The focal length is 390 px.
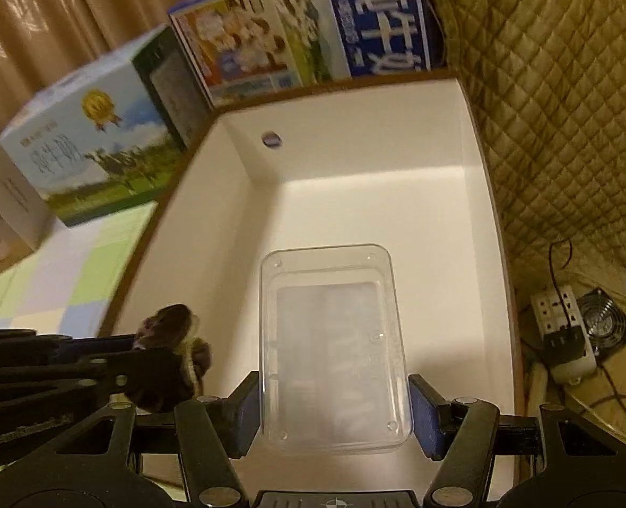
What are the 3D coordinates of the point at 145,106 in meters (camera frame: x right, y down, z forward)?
(-0.193, -0.173, 0.409)

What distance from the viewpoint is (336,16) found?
35.6 centimetres

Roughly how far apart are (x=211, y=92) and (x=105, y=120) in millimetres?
137

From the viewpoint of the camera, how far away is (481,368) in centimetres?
25.9

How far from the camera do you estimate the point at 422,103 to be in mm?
345

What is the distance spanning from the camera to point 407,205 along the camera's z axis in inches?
15.01

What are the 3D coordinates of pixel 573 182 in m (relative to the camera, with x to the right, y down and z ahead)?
(0.398, -0.120, 0.514)

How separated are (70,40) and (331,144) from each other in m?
1.384

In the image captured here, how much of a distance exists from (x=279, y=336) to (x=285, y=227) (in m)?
0.276

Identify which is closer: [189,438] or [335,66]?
[189,438]

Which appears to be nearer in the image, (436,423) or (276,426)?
(436,423)

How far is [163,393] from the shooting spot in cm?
18.2

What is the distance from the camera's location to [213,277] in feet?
1.206

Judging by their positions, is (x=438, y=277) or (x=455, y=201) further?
(x=455, y=201)

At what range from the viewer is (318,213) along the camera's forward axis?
1.335ft

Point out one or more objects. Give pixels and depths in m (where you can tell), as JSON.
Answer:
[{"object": "quilted chair", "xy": [570, 96], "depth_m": 0.427}, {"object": "clear plastic box", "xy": [334, 345]}]

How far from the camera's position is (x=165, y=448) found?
0.271ft

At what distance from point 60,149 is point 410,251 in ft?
1.523
